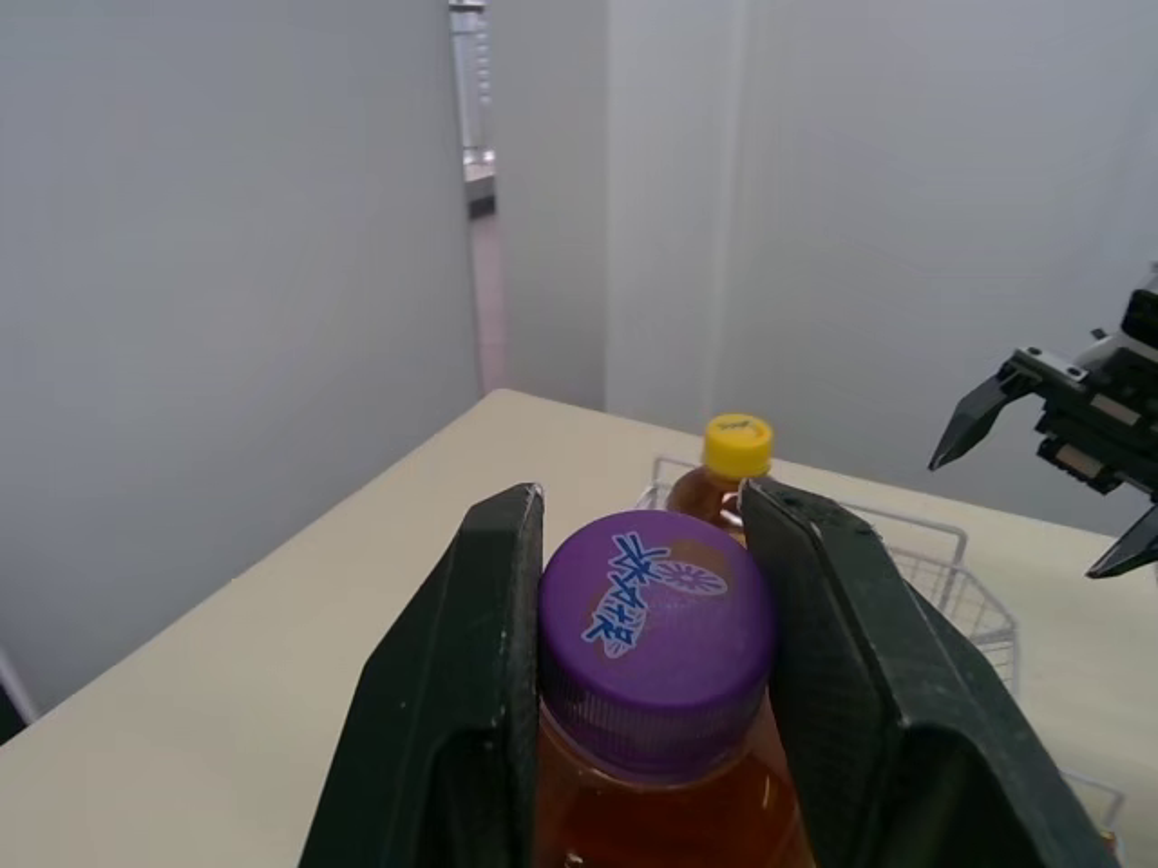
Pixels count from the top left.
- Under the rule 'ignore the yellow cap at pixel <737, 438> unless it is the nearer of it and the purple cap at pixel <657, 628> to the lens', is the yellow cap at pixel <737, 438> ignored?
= yes
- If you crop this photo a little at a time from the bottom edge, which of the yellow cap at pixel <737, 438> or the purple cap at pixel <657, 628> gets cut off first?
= the purple cap
